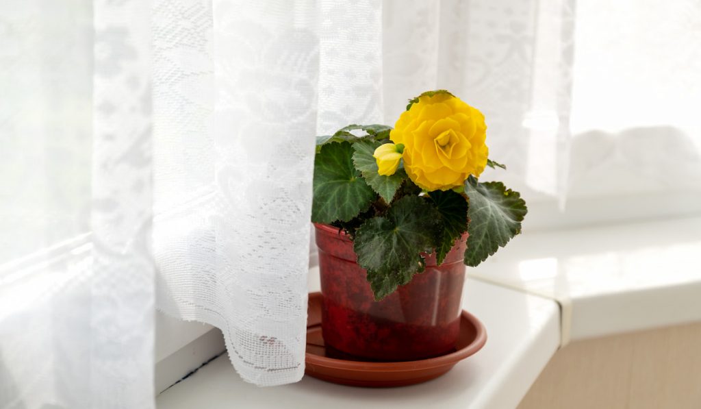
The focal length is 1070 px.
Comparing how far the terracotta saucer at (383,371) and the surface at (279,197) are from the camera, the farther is the terracotta saucer at (383,371).
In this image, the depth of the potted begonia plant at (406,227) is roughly 83.8 cm.
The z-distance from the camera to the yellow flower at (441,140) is 81.5 cm.
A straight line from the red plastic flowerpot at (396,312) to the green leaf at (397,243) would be 8.3 cm long.
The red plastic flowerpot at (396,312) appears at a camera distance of 89.2 cm.
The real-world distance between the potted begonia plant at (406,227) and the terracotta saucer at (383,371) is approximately 13.3 cm.
